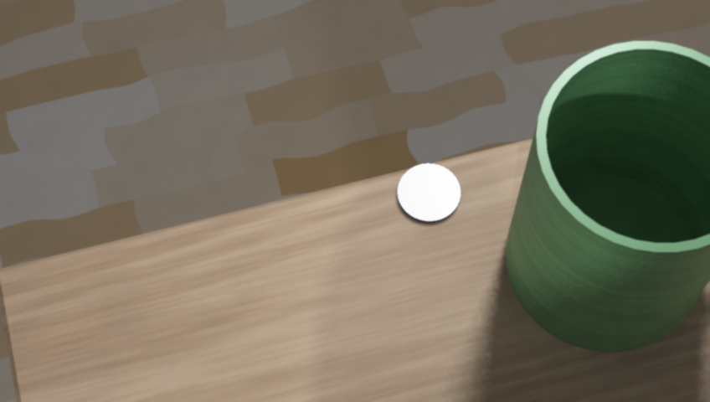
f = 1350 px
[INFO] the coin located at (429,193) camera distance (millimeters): 515
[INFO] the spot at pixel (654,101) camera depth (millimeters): 461
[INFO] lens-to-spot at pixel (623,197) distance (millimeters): 512
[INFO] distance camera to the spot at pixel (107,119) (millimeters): 1530
